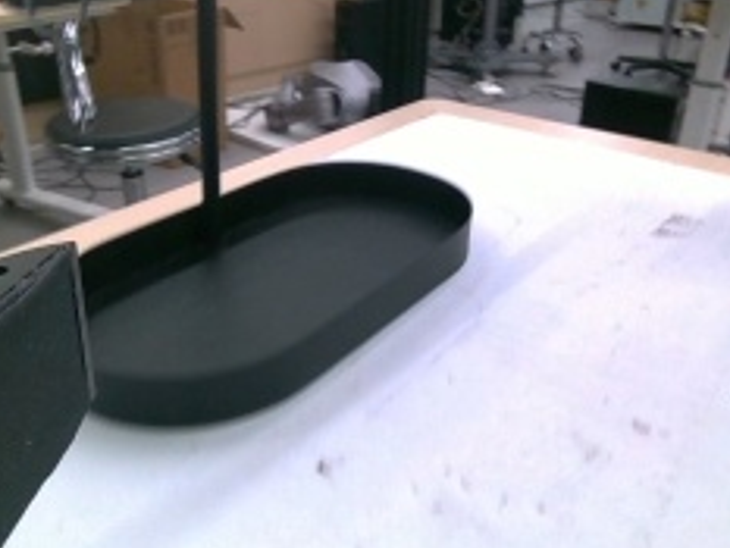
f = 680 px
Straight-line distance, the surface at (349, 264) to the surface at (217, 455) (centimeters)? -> roughly 17.8 cm
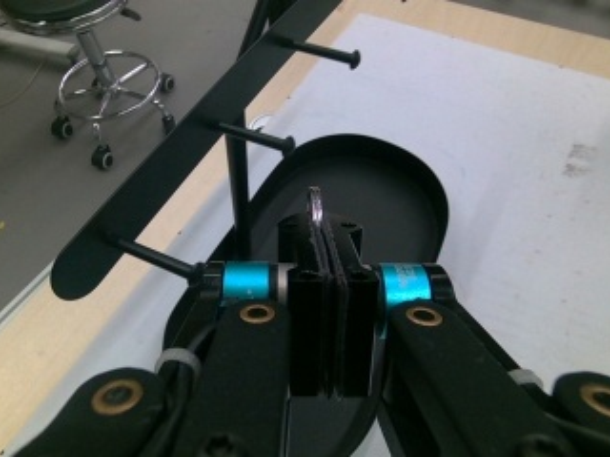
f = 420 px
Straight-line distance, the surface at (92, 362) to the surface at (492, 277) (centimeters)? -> roughly 31.8 cm
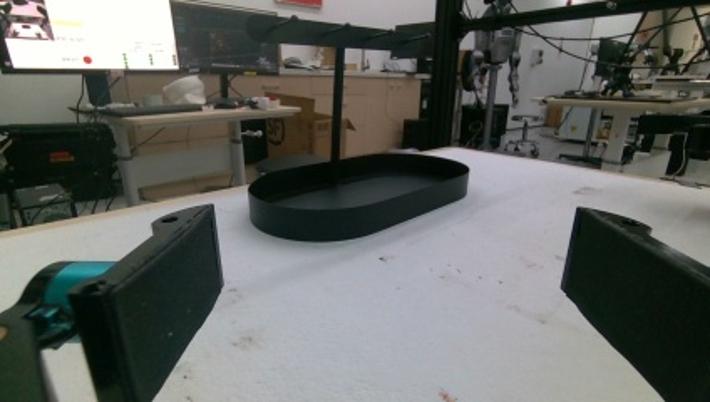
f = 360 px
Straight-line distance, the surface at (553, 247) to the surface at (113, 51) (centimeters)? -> roughly 167.7 cm
